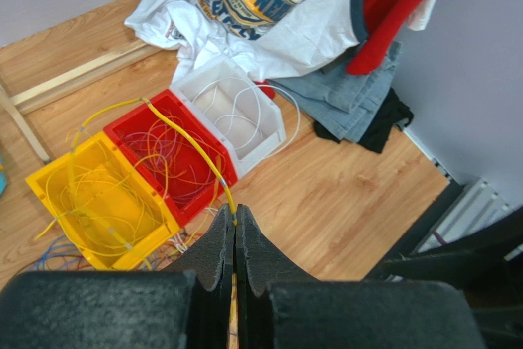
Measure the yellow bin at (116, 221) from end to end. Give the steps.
Actual span ≈ 18.1 cm
Opposite edges: (64, 155), (146, 256)
Span in the image = √((146 − 64)² + (256 − 155)²) = 130 px
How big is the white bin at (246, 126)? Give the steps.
Actual span ≈ 18.5 cm
Opposite edges: (200, 67), (267, 154)
Span in the image = √((267 − 200)² + (154 − 67)²) = 110 px
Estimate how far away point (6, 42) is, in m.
0.558
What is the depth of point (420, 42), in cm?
59.2
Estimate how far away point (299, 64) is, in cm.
57.8
